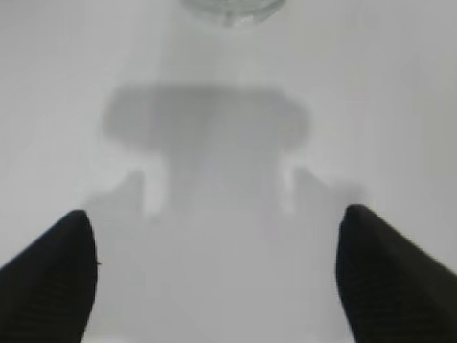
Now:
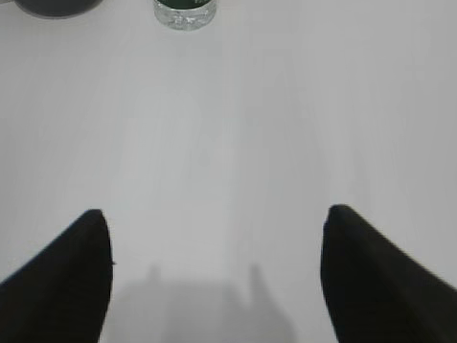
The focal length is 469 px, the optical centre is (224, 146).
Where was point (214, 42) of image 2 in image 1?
[286, 60]
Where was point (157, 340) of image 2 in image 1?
out of view
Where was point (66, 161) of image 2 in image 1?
out of view
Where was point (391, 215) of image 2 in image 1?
out of view
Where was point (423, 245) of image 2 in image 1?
out of view
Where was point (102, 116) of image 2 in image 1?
hidden
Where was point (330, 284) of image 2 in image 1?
on the gripper
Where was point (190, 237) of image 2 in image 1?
out of view
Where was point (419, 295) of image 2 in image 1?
on the gripper
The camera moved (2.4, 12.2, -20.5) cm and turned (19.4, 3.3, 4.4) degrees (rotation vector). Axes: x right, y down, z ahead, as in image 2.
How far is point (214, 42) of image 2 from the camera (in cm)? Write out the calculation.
In image 1: (286, 60)
Lens distortion: small
With the camera's turn undone = (286, 60) rotated by (-19.4, -3.3, -4.4) degrees = (258, 217)
Disparity in y = 217 - 42 = 175 px
Pixels from centre = 217 - 146 = 71 px
Depth = (focal length · move down - pixels from centre · move ahead) / disparity = (469 · 12.2 - 71 · (-20.5)) / 175 = (5721.8 - (-1455.5)) / 175 = 7177.3 / 175 = 41.0 cm
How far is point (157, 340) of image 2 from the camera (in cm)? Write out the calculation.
In image 1: out of view, so can't triangulate
Depth by eye ≈ 26.7 cm
